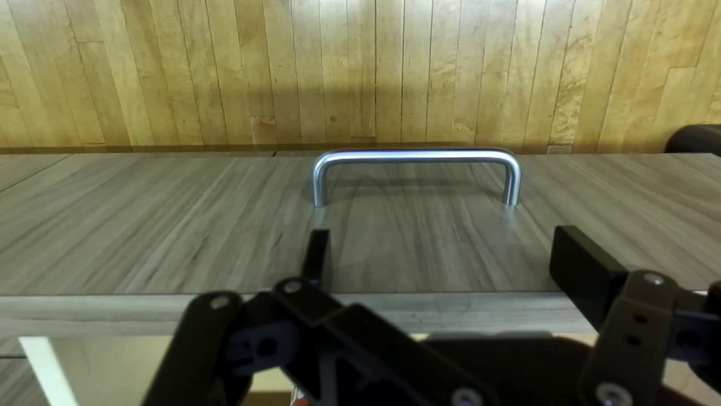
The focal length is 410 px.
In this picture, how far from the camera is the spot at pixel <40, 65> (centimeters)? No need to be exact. about 91cm
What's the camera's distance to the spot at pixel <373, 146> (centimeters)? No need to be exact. about 97cm
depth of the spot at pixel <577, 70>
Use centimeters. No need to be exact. about 90cm
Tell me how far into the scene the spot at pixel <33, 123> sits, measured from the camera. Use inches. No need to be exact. about 38in
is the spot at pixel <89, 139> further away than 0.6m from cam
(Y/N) Y
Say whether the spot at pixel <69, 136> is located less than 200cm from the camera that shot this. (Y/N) Y
